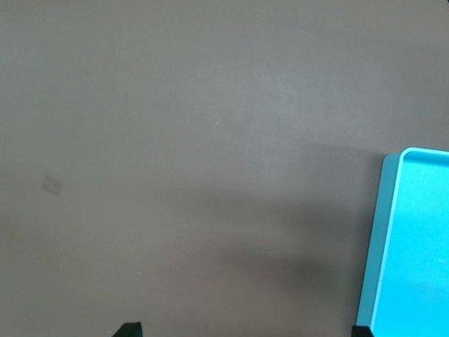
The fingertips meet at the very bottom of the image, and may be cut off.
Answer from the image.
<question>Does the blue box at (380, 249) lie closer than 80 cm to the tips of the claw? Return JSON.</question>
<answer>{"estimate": true}</answer>
